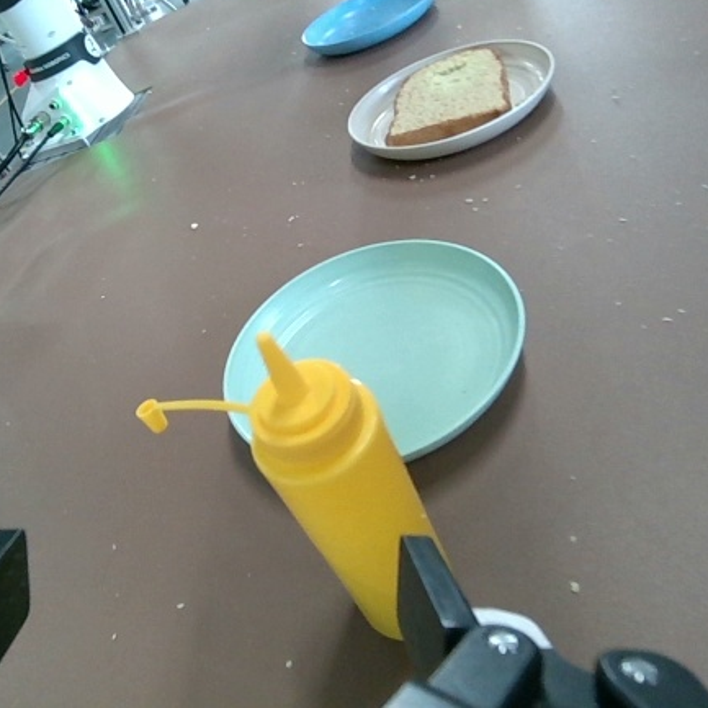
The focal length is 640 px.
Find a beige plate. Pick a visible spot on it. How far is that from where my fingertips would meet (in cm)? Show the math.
Where the fingertips would meet: pixel (219, 548), depth: about 16.4 cm
Beige plate: pixel (535, 71), depth: about 59.4 cm
Ahead = object depth - fingertip depth = 59.4 - 16.4 = 43.0 cm
Right of the fingertips: about 27.0 cm
Down from the fingertips: about -29.4 cm
Straight-line distance = sqrt(ahead^2 + right^2 + down^2) = sqrt(43.0^2 + 27.0^2 + (-29.4)^2) = 58.7 cm
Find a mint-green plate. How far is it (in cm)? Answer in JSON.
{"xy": [388, 334], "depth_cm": 43.3}
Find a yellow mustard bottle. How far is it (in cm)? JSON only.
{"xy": [339, 496], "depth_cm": 21.2}
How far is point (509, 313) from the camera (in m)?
0.38
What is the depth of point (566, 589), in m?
0.28
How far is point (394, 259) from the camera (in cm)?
46.7
